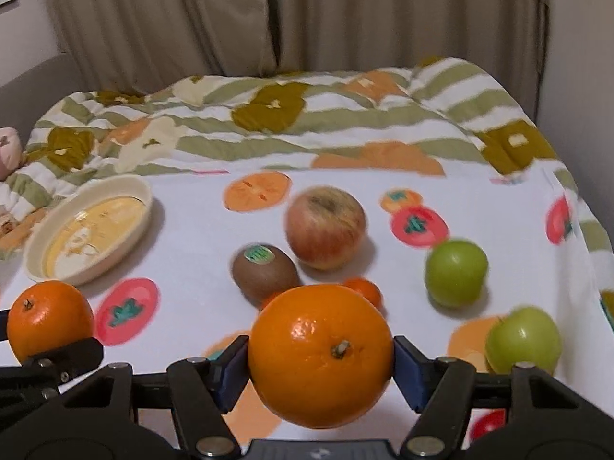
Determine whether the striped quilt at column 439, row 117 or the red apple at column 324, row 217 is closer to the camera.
The red apple is in front.
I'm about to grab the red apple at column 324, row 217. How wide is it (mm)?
Somewhere near 65 mm.
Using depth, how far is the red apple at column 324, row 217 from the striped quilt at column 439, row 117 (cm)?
It's about 67.2 cm.
